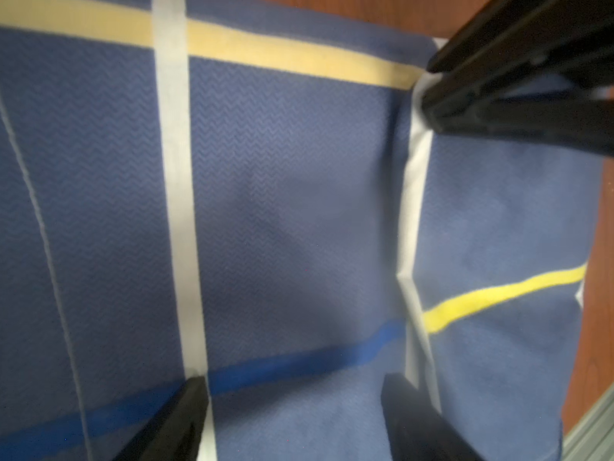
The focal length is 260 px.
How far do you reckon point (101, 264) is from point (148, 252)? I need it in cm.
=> 1.3 cm
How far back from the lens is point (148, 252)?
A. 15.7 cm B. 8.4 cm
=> B.
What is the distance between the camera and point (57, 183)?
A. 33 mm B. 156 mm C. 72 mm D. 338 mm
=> C.
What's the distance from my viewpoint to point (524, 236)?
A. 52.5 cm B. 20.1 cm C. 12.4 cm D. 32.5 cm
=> C.
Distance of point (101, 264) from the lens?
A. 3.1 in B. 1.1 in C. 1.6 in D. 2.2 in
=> A.
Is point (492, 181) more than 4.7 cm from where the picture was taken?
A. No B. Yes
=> B.
